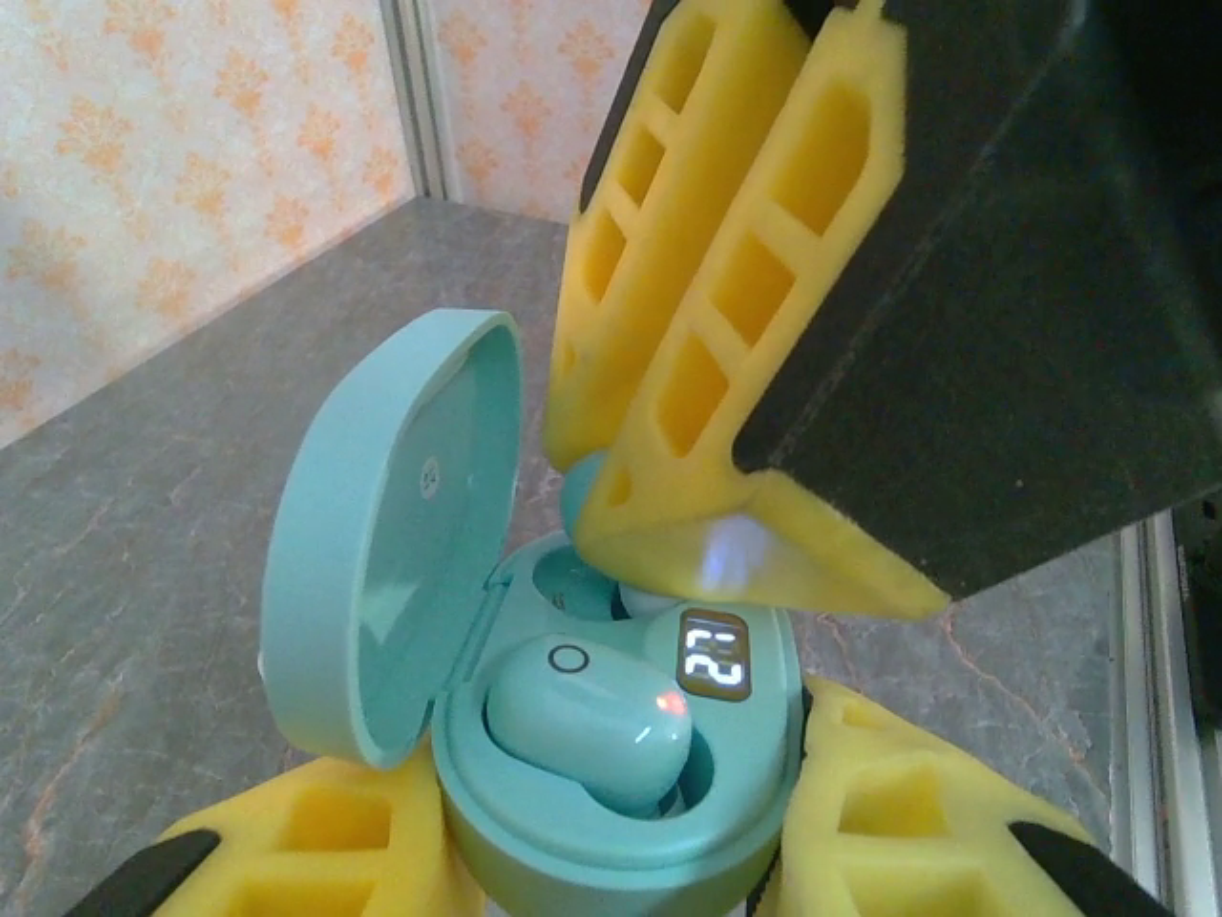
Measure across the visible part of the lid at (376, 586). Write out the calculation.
Physical size ≈ 4.5 cm
Opposite edges: (338, 756), (440, 309)
Apparent size = √((440 − 338)² + (756 − 309)²) = 458 px
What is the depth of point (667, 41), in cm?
8.9
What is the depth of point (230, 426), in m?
0.542
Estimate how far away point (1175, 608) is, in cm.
40.9
